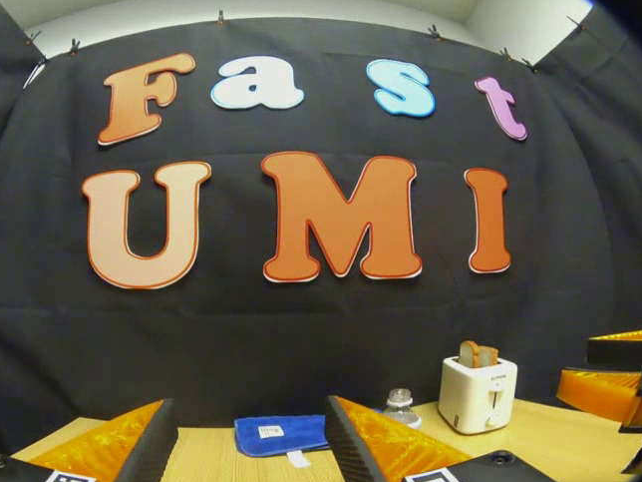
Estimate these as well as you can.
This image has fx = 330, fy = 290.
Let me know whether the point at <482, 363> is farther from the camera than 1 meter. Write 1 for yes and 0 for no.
0
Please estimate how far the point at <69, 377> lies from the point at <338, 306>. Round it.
It's about 65 centimeters.
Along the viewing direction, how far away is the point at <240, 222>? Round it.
Close to 65 centimeters.
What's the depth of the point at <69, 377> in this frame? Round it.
About 50 centimeters from the camera.
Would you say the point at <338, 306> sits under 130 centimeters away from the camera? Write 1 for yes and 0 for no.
1
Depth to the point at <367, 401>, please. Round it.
It's about 65 centimeters away.
